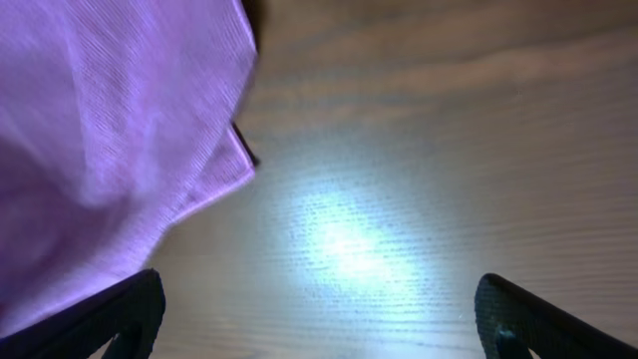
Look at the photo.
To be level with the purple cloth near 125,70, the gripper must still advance 15.8 centimetres.
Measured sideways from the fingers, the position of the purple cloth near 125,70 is 13.2 centimetres left.
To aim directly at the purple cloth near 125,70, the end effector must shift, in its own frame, up.
